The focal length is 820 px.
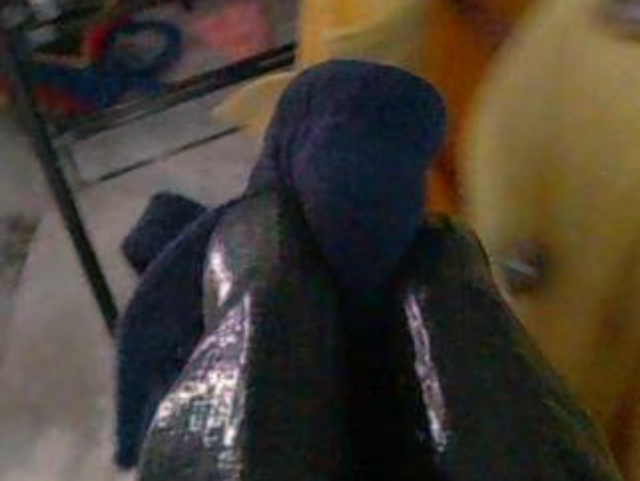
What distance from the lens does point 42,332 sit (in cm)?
103.6

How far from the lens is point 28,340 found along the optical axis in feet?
3.380

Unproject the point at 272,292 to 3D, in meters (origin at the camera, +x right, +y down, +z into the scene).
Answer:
(-0.004, 0.004, 0.071)

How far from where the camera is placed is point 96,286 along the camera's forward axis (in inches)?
27.26

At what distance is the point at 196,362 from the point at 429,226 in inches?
1.09

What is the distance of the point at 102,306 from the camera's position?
2.285 ft

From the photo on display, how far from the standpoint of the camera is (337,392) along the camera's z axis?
0.066 metres

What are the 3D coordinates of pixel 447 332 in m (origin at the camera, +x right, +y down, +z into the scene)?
(0.010, 0.008, 0.068)

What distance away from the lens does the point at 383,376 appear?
2.85 inches

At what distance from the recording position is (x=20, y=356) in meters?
1.013

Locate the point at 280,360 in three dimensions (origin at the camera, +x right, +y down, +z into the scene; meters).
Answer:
(-0.003, 0.009, 0.065)

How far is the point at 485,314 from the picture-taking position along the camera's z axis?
70mm

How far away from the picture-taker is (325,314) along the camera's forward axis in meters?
0.071
